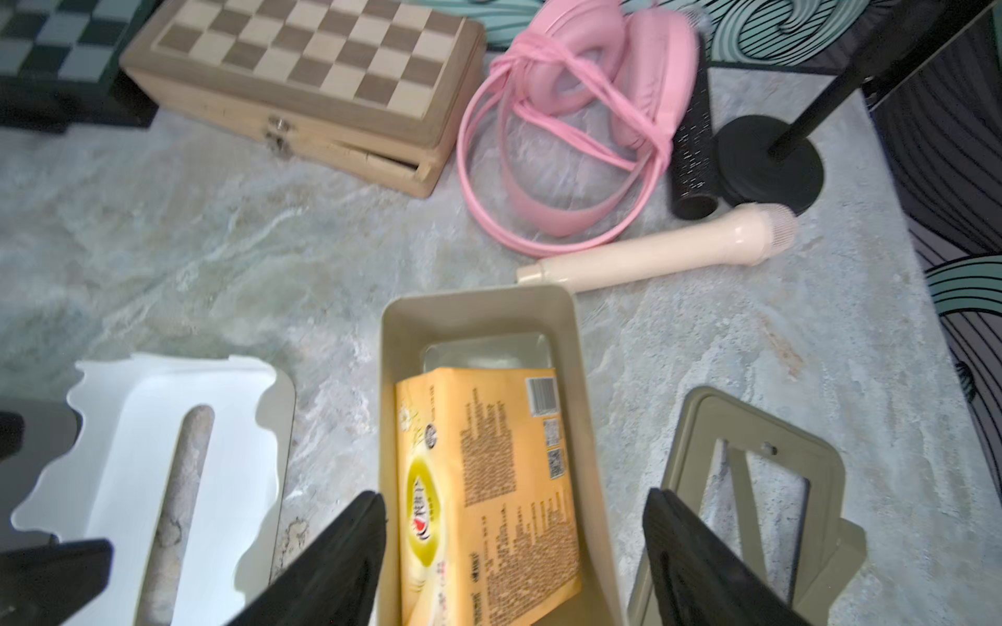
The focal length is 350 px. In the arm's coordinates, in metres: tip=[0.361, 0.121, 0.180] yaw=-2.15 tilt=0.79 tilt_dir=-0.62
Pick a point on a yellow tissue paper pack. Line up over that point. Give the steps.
Yellow tissue paper pack: at (488, 477)
Where the gripper would land: (503, 473)
Gap right in the picture ≈ -0.008 m
Gap up in the picture ≈ -0.002 m
Picture right, in the arm's axes = (cos(yaw), sin(yaw)) = (cos(-2.15), sin(-2.15)) = (-0.547, -0.837)
Picture up, in the arm's axes = (-sin(yaw), cos(yaw)) = (0.837, -0.547)
Move = gap right · picture right + gap up · picture up = -0.008 · (-0.547, -0.837) + (-0.002) · (0.837, -0.547) = (0.003, 0.008) m
New position = tip + move = (0.361, 0.121) + (0.003, 0.008) = (0.364, 0.129) m
Distance to move = √(0.003² + 0.008²) = 0.009 m
Lined up to begin with (within 0.02 m)? 0.009 < 0.02, so yes
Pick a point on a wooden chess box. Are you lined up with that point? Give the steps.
Wooden chess box: at (325, 71)
Where the gripper would land: (503, 473)
Gap right in the picture ≈ -0.152 m
Gap up in the picture ≈ 0.284 m
Picture right, in the arm's axes = (cos(yaw), sin(yaw)) = (cos(-2.15), sin(-2.15)) = (-0.547, -0.837)
Picture up, in the arm's axes = (-sin(yaw), cos(yaw)) = (0.837, -0.547)
Move = gap right · picture right + gap up · picture up = -0.152 · (-0.547, -0.837) + 0.284 · (0.837, -0.547) = (0.321, -0.028) m
New position = tip + move = (0.361, 0.121) + (0.321, -0.028) = (0.682, 0.093) m
Distance to move = √(0.321² + (-0.028)²) = 0.322 m
Lined up (within 0.02 m)? 0.322 ≥ 0.02, so no
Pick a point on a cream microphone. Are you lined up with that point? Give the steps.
Cream microphone: at (660, 252)
Where the gripper would land: (503, 473)
Gap right in the picture ≈ 0.129 m
Gap up in the picture ≈ 0.155 m
Picture right, in the arm's axes = (cos(yaw), sin(yaw)) = (cos(-2.15), sin(-2.15)) = (-0.547, -0.837)
Picture up, in the arm's axes = (-sin(yaw), cos(yaw)) = (0.837, -0.547)
Move = gap right · picture right + gap up · picture up = 0.129 · (-0.547, -0.837) + 0.155 · (0.837, -0.547) = (0.059, -0.193) m
New position = tip + move = (0.361, 0.121) + (0.059, -0.193) = (0.420, -0.072) m
Distance to move = √(0.059² + (-0.193)²) = 0.202 m
Lined up (within 0.02 m)? 0.202 ≥ 0.02, so no
